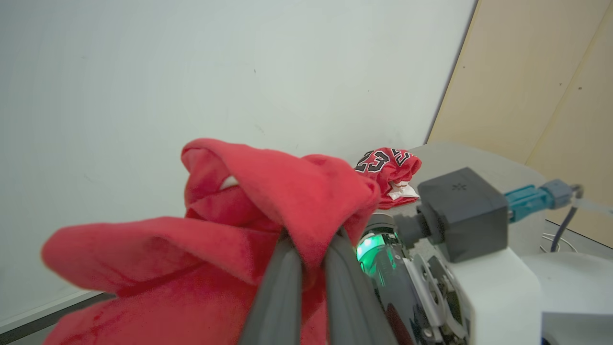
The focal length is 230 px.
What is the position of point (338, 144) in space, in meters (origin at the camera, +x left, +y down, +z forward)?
(-0.141, -0.169, 1.036)

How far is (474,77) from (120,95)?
1.754m

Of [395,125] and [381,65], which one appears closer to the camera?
[381,65]

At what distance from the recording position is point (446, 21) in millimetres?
1210

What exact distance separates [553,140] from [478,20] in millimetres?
802

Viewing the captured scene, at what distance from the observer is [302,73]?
29.42 inches

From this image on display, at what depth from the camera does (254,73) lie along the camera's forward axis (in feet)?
2.107

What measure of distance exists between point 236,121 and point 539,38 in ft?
5.279

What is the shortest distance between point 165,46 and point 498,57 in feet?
5.495

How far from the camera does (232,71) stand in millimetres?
599

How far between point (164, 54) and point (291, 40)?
0.347 meters

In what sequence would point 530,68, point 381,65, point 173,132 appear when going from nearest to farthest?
point 173,132, point 381,65, point 530,68

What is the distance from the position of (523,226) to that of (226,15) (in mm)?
869

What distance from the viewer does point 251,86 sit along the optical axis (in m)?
0.652

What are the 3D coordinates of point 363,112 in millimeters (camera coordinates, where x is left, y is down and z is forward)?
(-260, -321, 1056)

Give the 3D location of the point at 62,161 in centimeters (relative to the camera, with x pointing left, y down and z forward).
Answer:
(49.1, -4.3, 44.4)

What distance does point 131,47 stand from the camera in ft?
1.460

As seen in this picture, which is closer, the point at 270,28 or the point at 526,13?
the point at 270,28

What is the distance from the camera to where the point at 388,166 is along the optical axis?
563 millimetres

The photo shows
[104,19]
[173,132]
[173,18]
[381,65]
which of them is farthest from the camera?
[381,65]

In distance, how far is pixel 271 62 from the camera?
25.99 inches

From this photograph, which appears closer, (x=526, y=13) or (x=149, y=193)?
(x=149, y=193)

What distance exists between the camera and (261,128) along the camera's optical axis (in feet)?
2.405
